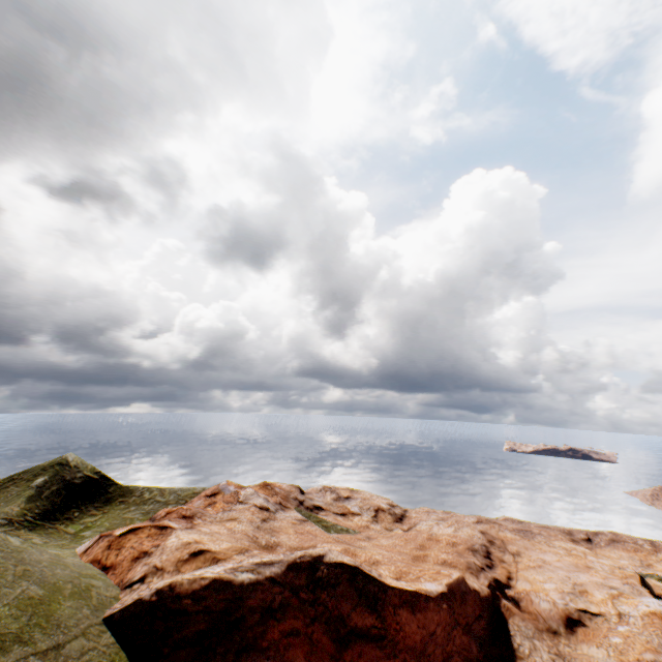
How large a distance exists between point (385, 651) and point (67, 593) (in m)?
14.2

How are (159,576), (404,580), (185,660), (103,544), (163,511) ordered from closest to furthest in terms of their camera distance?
(185,660) < (159,576) < (103,544) < (404,580) < (163,511)

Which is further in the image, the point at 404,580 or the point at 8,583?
the point at 404,580

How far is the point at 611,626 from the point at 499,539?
1175 cm

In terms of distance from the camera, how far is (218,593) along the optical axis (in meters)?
14.6

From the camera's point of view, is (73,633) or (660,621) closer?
(73,633)

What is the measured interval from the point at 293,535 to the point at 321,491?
16.5 m

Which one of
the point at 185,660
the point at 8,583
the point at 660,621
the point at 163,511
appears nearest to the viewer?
the point at 8,583

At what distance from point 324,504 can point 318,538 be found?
13121 mm

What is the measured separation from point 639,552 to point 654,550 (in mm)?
2951

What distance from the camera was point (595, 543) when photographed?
44.0 meters

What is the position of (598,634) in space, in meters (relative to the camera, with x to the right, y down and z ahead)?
(19.55, 22.20, 24.20)

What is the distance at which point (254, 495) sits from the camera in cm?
2728

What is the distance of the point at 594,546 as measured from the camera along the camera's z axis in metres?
43.2

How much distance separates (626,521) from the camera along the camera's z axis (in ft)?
248

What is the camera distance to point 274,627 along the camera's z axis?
48.4ft

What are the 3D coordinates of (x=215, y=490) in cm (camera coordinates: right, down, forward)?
(-1004, 1391, 2881)

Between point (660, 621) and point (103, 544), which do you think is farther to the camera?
point (660, 621)

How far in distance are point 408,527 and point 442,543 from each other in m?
8.71

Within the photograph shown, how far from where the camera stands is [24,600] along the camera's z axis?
1151cm

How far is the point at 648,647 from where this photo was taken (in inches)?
874

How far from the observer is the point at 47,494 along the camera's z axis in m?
26.9

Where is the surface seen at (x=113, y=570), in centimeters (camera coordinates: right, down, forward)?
(-1094, 1203, 1662)
